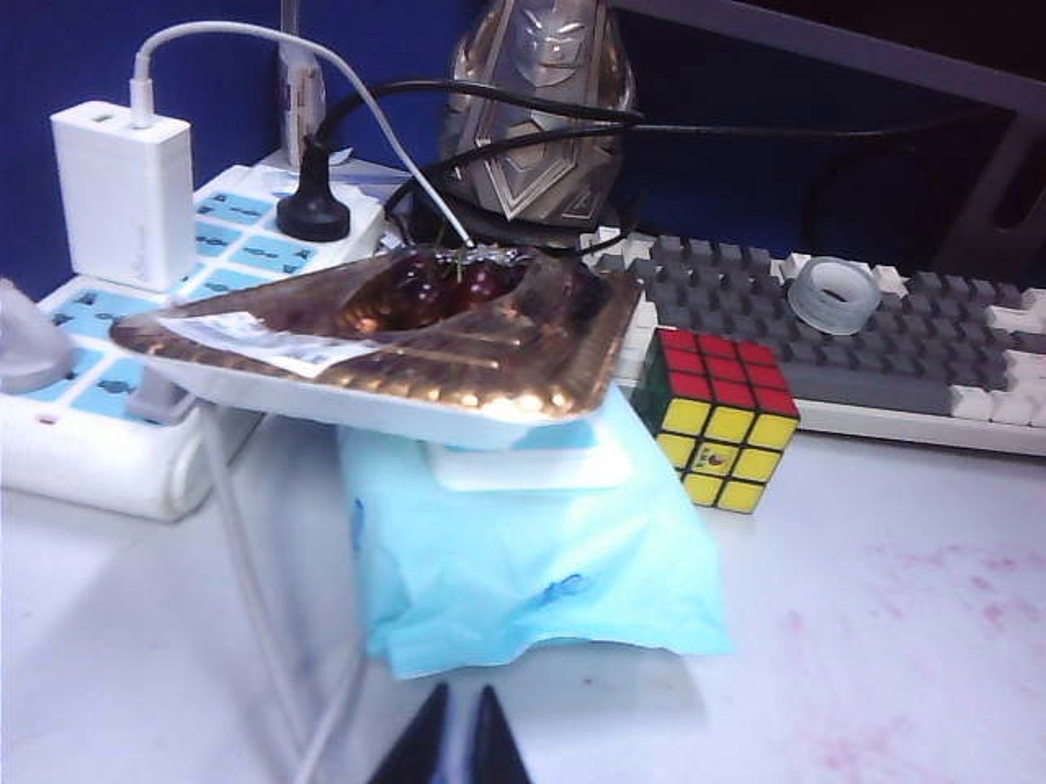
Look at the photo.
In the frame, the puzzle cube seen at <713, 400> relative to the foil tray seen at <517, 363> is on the right.
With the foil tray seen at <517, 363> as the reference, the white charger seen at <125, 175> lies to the left in the picture.
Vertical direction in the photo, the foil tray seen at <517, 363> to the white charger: up.
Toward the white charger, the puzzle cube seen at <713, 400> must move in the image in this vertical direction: up.
